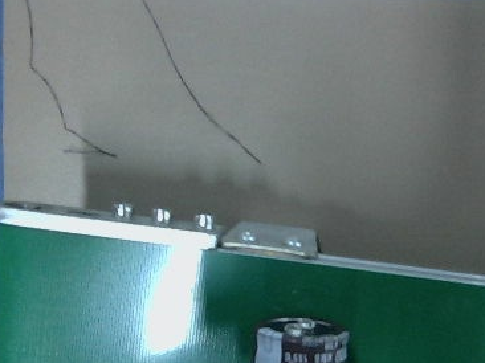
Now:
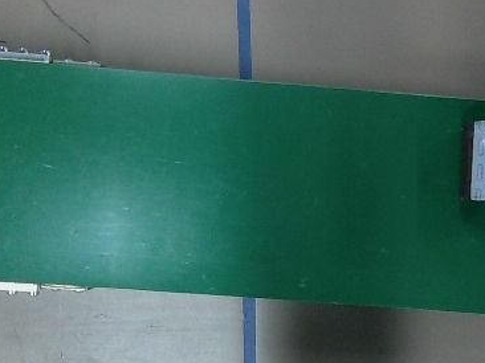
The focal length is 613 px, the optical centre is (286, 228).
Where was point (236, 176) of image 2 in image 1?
out of view
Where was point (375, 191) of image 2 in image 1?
out of view
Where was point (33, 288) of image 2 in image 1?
out of view
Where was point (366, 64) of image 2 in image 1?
out of view
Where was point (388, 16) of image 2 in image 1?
out of view
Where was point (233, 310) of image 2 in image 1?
out of view
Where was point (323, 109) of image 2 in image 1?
out of view
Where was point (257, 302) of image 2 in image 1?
out of view
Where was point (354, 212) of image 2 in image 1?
out of view
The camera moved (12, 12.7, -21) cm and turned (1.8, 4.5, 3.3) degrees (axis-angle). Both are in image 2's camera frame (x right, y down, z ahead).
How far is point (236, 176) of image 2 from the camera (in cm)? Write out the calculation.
Match in image 1: out of view, so can't triangulate
Depth ≈ 42.4 cm
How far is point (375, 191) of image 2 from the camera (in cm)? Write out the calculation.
Match in image 1: out of view, so can't triangulate
Depth ≈ 42.9 cm
